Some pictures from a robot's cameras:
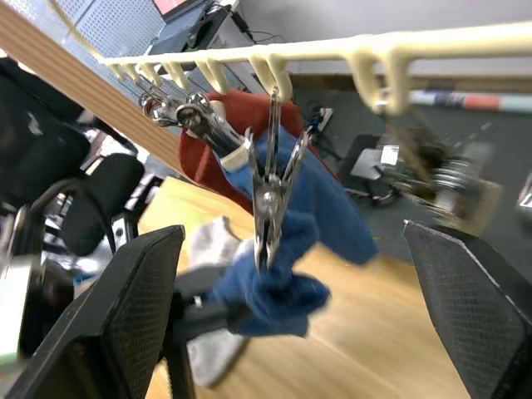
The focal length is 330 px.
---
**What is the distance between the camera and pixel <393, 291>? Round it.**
Roughly 30 centimetres.

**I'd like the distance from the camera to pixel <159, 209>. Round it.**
Roughly 63 centimetres.

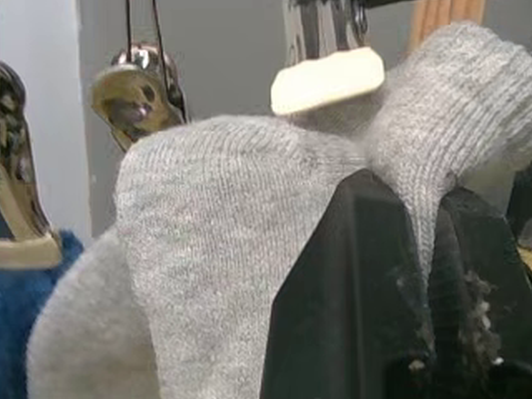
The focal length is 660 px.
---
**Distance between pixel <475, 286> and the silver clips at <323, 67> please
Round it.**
Roughly 6 centimetres.

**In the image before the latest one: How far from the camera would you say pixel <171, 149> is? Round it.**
Roughly 52 centimetres.

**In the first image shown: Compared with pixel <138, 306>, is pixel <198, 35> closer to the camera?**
No.

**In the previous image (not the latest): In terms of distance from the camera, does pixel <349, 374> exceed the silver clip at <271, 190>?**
Yes.

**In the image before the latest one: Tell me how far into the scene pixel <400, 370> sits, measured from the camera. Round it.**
Roughly 27 centimetres.

